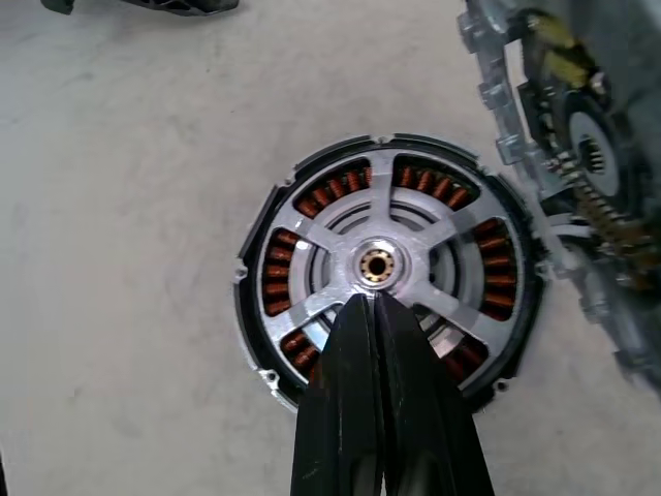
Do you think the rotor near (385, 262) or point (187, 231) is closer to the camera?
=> the rotor near (385, 262)
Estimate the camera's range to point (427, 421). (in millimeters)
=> 63 mm
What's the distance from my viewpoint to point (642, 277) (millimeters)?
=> 74 mm
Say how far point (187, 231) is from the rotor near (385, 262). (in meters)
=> 0.097 m
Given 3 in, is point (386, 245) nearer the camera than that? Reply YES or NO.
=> NO
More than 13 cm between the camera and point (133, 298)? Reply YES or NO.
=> YES
